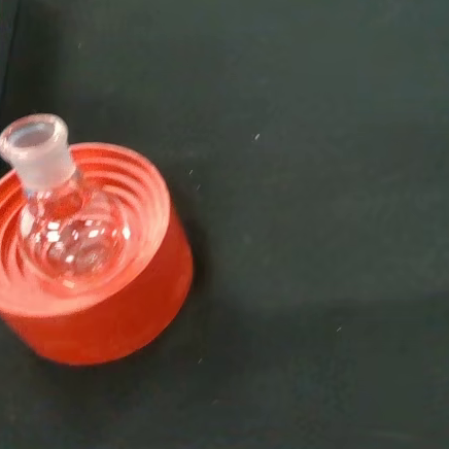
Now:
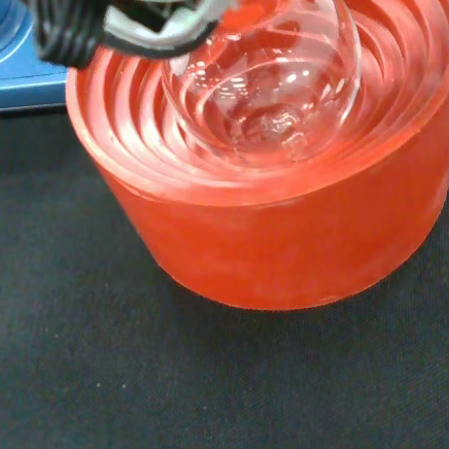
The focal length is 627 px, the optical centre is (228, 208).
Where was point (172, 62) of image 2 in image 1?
[22, 231]
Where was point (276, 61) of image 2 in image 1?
[81, 226]
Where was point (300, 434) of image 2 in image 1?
[109, 426]
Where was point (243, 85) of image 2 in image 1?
[65, 242]
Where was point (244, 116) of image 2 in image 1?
[68, 259]
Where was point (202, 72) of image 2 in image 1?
[39, 238]
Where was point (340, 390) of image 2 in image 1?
[130, 400]
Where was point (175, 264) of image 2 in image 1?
[36, 343]
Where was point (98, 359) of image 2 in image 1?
out of view
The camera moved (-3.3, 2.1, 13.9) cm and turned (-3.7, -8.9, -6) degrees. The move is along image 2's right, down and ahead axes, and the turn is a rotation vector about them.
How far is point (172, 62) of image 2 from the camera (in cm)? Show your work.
Match in image 1: (22, 231)
Lens distortion: small
Corrected for the turn = (22, 231) rotated by (3.7, 8.9, 6) degrees = (126, 175)
Parallax in y = 175 − 62 = 113 px
Pixels from centre = 175 − 208 = -33 px
Depth = (focal length × move down − pixels from centre × move ahead) / parallax = (627 × 2.1 − (-33) × 13.9) / 113 = (1316.7 − (-458.7)) / 113 = 1775.4 / 113 = 15.7 cm
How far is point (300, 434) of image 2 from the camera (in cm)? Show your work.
Match in image 1: (109, 426)
Lens distortion: small
Corrected for the turn = (109, 426) rotated by (3.7, 8.9, 6) degrees = (190, 370)
Parallax in x = 190 − 300 = -110 px
Pixels from centre = 190 − 228 = -38 px
Depth = (focal length × move right − pixels from centre × move ahead) / parallax = (627 × (-3.3) − (-38) × 13.9) / (-110) = (-2069.1 − (-528.2)) / (-110) = -1540.9 / (-110) = 14.0 cm
